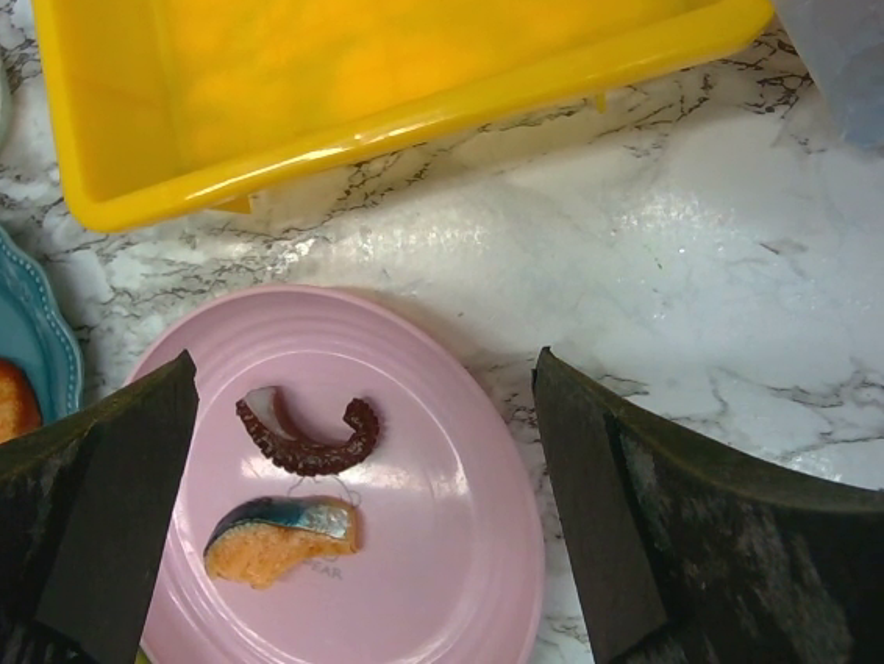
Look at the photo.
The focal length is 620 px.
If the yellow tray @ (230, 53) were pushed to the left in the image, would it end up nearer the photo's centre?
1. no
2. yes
1.
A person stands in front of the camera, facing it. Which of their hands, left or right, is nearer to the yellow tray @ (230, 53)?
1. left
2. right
2.
